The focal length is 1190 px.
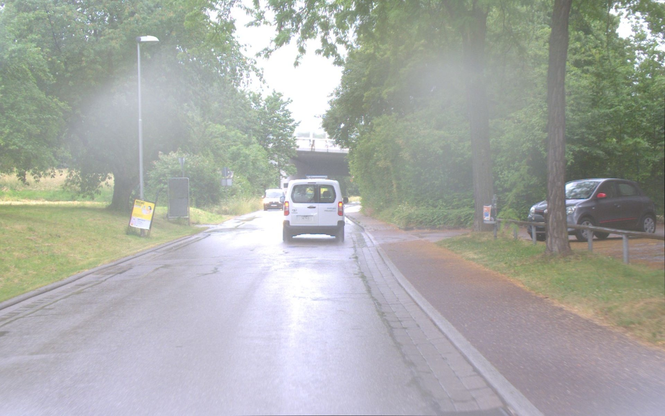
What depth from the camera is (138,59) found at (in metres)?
41.1

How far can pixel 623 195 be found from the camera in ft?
97.6

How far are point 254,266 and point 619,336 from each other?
1123 centimetres

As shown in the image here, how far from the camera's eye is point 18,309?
1571 centimetres

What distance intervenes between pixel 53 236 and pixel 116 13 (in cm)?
1697

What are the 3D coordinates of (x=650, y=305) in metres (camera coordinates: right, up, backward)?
(3.24, -1.03, -12.03)

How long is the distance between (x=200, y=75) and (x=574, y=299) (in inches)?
1156

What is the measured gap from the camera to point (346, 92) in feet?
185

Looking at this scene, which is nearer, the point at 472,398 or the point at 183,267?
the point at 472,398

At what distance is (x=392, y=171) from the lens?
5668 centimetres

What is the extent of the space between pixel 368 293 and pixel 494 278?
8.22ft

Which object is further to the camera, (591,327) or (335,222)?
(335,222)

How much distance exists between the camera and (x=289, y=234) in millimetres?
33765

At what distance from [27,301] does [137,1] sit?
86.6ft

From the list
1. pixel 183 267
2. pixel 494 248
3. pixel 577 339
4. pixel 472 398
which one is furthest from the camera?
pixel 494 248

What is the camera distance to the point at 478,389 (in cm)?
884

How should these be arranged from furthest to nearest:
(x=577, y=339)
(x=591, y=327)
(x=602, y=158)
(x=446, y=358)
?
(x=602, y=158)
(x=591, y=327)
(x=577, y=339)
(x=446, y=358)

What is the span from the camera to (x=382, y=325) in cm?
1275

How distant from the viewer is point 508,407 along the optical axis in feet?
26.9

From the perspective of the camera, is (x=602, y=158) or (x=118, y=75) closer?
(x=602, y=158)

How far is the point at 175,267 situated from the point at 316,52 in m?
14.0

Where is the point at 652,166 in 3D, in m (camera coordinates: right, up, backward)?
(10.96, 1.25, -40.39)

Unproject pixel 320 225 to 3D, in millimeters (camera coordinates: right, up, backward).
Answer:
(-286, -610, -33318)
